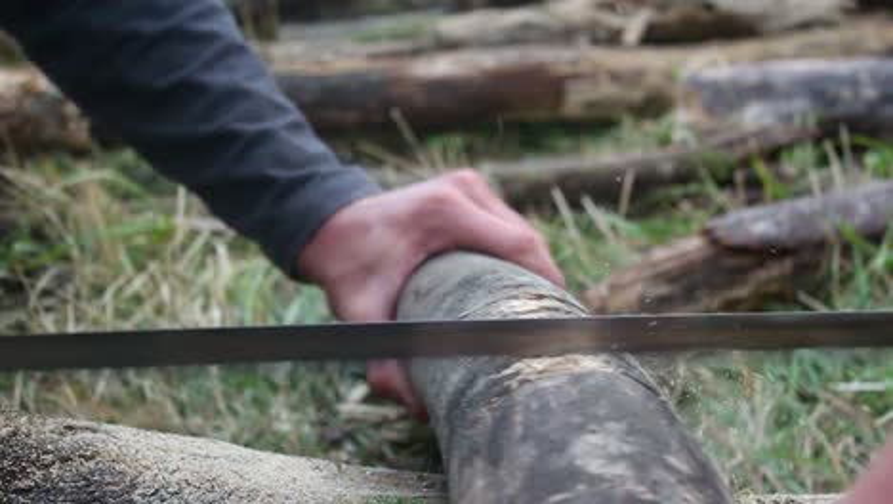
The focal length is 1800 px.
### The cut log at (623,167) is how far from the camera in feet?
Its depth is about 5.6 feet.

